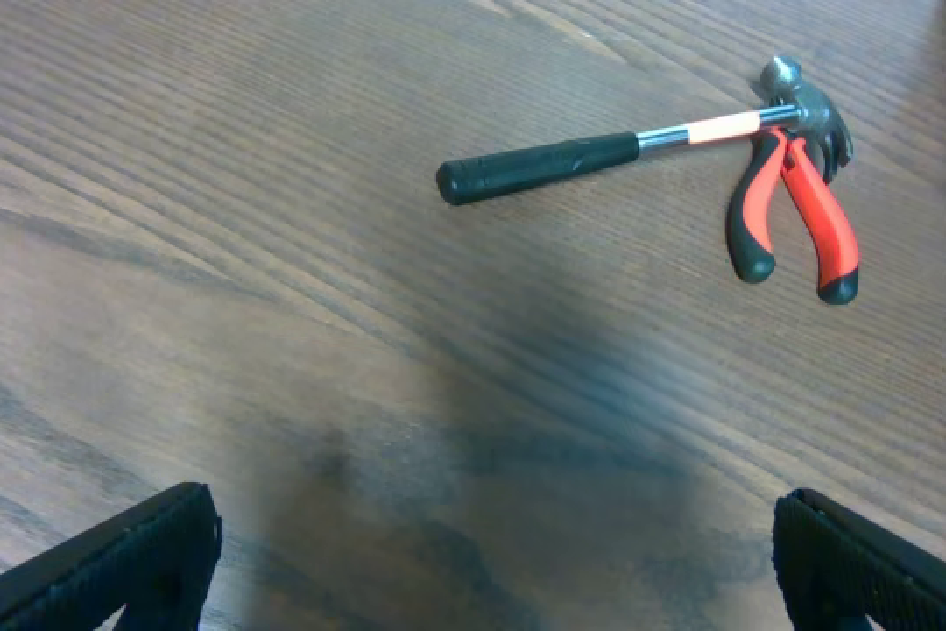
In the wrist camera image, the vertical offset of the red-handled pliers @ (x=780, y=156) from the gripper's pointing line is 27 millimeters up.
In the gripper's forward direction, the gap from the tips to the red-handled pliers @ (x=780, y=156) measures 179 millimeters.
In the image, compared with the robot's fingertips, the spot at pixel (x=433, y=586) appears lower.
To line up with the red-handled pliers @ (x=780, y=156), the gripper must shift right.
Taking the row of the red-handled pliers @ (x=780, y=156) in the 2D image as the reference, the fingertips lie below it.
